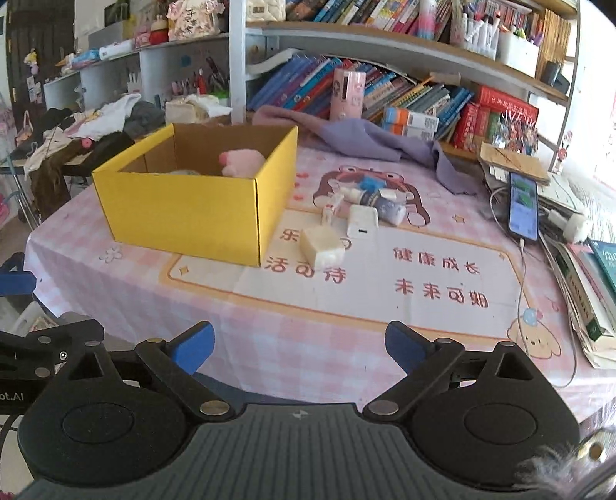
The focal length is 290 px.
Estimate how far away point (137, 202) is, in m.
0.318
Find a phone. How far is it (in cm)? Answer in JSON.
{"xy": [523, 205], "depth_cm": 44.3}
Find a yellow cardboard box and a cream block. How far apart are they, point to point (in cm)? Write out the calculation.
Yellow cardboard box: at (185, 215), depth ~ 31.8 cm
Cream block: at (321, 246), depth ~ 34.5 cm
Gap across the image ~ 16.5 cm
Depth gap = 34.5 - 31.8 = 2.7 cm
Total distance = sqrt(gap across the image**2 + depth gap**2) = sqrt(16.5**2 + 2.7**2) = 16.7 cm
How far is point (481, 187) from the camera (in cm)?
61.4
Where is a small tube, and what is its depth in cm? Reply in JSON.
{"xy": [385, 205], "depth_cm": 43.3}
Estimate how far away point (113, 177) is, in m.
0.298
